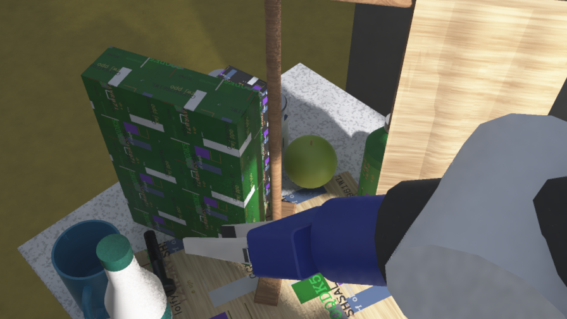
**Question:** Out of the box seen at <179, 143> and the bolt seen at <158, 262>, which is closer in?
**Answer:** the box

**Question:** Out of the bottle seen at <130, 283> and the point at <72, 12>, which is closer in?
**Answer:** the bottle seen at <130, 283>

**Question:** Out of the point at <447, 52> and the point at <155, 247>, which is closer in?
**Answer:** the point at <447, 52>

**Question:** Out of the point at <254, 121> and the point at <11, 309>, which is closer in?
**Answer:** the point at <254, 121>

